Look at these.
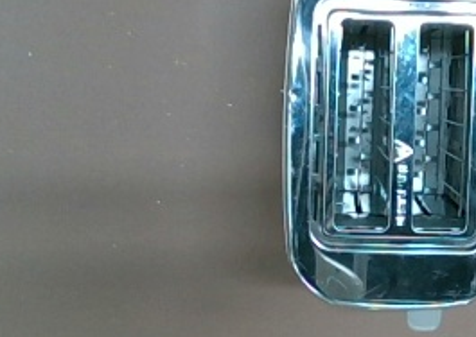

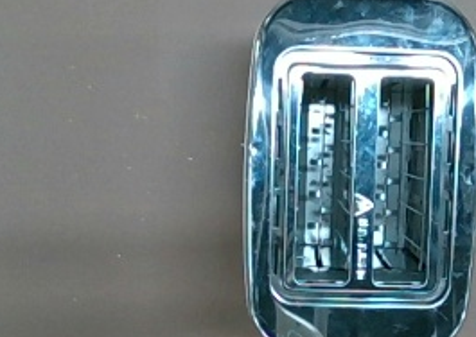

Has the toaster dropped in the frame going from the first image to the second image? yes
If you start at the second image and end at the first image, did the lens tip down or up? down
